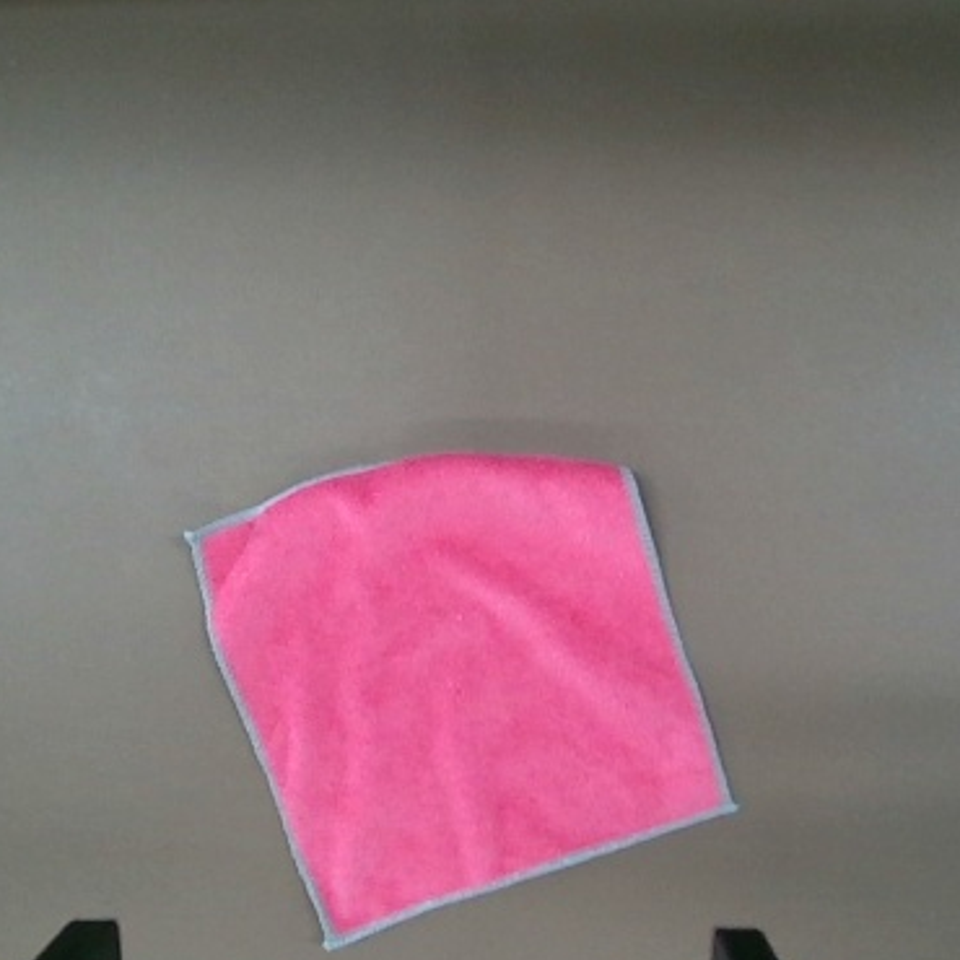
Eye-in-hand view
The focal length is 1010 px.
the towel width estimate: 23 centimeters
